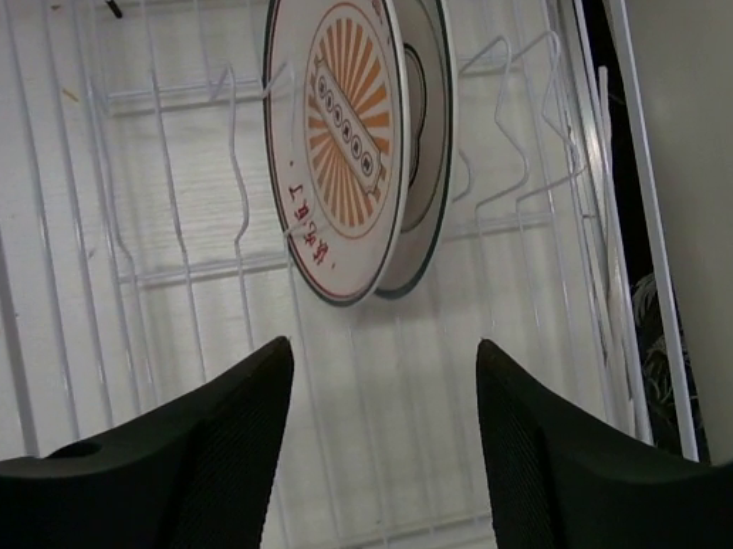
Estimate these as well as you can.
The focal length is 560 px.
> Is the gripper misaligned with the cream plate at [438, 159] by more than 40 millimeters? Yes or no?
no
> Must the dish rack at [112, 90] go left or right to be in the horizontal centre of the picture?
right
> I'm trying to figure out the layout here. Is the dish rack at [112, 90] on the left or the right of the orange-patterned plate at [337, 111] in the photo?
left
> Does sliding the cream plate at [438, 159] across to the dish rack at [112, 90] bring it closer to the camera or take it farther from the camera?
farther
